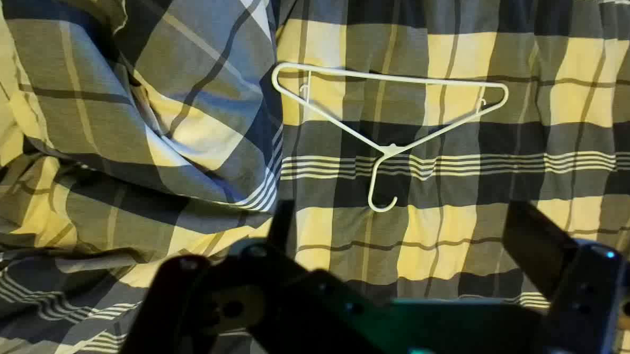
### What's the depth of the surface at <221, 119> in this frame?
489 mm, roughly.

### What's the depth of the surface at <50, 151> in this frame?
516 mm, roughly.

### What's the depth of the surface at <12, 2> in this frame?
418 mm, roughly.

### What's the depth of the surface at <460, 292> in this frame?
795 mm, roughly.

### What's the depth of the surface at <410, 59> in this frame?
603 mm, roughly.

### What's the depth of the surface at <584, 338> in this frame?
72 mm, roughly.

